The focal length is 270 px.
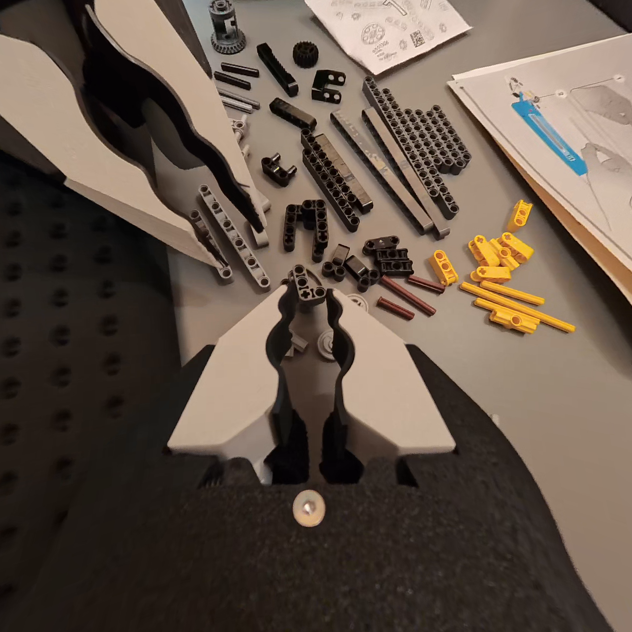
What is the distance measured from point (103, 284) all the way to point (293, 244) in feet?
0.36

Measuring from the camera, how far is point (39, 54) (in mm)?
91

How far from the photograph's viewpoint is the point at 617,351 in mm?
169

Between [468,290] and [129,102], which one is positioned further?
[468,290]

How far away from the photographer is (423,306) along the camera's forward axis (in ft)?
0.56

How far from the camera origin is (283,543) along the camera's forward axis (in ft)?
0.15

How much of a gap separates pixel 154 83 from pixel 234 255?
0.09 metres

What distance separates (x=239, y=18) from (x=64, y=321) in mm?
292

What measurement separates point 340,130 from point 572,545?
0.954 ft

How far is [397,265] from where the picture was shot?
17.6 centimetres

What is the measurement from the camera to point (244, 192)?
0.13 m

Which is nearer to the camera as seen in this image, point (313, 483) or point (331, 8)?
point (313, 483)

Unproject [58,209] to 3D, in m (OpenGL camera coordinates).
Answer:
(-0.152, 0.063, -0.161)

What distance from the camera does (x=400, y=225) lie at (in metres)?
0.19

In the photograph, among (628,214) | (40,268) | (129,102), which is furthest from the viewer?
(628,214)

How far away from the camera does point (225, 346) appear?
3.70 inches

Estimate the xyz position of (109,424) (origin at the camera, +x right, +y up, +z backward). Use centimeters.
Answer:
(-9.9, -5.2, -13.0)

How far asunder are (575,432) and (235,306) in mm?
210

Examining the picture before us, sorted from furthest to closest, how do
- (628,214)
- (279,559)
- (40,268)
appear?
(628,214), (40,268), (279,559)

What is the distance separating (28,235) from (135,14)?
5.08 inches

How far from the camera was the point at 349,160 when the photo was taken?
0.20 metres

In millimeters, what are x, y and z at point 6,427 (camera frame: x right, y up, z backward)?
(-146, -52, -128)
